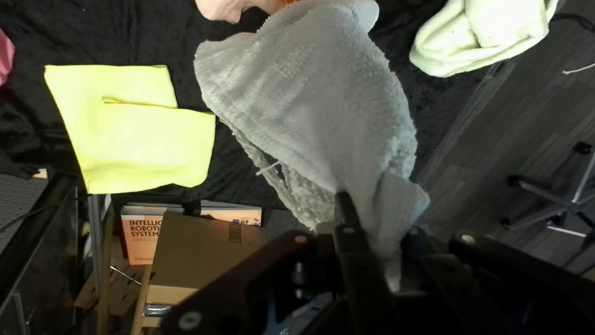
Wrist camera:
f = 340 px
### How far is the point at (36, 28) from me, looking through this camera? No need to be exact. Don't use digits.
forty-two centimetres

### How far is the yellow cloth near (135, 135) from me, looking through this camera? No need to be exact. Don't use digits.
fifty centimetres

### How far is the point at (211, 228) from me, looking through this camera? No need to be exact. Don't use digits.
one hundred eleven centimetres

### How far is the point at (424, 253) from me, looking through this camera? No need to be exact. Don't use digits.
eleven centimetres

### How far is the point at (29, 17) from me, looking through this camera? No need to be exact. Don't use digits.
forty-one centimetres

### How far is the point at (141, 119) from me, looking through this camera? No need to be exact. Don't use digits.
forty-nine centimetres

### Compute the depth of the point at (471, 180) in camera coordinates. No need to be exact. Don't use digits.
one hundred ninety centimetres

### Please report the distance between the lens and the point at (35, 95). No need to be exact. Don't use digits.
forty-seven centimetres

